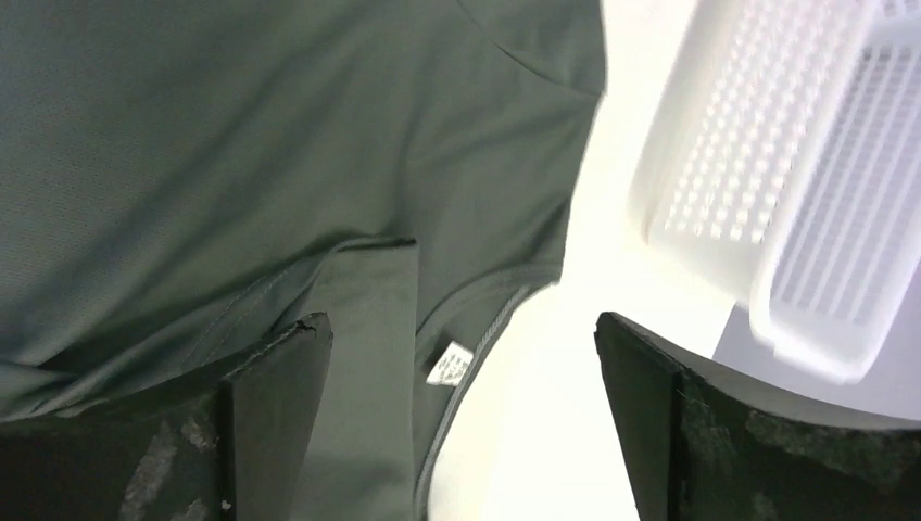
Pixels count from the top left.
1. Question for the scene: gripper goes 2cm ahead in its facing direction — is the small white label @ <449, 364> still beyond it?
Yes
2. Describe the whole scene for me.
A dark grey-green piece of fabric, which looks like a garment, lies partly folded on a bright white surface. Something white and plastic with rows of openings sits off to one side, and two dark gripper fingers reach in from the bottom of the view.
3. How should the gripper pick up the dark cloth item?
Pinch a raised fold of the fabric gently and lift it slowly so it doesn't slip or snag.
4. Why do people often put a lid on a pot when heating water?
A lid traps heat and steam, so the water boils faster and uses less energy.
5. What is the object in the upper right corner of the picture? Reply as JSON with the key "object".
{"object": "white plastic basket with holes"}
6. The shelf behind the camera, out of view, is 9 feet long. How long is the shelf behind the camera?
9 feet
